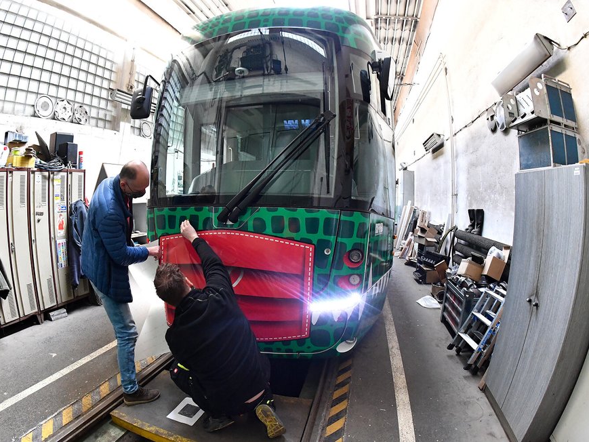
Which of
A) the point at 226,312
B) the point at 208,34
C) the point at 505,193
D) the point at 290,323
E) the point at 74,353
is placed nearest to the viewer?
the point at 226,312

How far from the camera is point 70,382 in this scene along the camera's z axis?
263 cm

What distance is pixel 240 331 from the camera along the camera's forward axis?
190 cm

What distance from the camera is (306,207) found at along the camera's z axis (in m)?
2.10

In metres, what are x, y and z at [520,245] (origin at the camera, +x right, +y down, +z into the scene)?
(1.89, 0.21, 2.43)

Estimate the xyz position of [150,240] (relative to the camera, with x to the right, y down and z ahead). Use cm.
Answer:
(-135, 19, 253)

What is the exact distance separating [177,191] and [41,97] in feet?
15.2

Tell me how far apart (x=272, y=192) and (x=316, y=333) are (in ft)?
3.78

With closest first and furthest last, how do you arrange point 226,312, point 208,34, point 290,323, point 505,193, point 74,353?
point 226,312 → point 290,323 → point 208,34 → point 74,353 → point 505,193

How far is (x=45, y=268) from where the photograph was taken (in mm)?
4060

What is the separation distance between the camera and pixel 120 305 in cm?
221

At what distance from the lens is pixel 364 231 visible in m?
2.23

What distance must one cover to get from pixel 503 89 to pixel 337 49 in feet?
11.1

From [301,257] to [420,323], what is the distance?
9.96 ft

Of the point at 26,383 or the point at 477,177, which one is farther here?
the point at 477,177

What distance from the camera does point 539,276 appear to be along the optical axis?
215 cm

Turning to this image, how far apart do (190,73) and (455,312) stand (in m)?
4.23

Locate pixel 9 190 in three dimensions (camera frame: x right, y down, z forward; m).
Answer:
(-3.97, -0.43, 3.66)

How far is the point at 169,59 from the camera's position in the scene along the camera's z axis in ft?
8.95

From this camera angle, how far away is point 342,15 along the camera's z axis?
8.21ft

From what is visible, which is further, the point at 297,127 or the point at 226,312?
the point at 297,127

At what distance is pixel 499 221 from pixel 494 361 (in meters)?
2.96

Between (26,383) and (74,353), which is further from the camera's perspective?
(74,353)
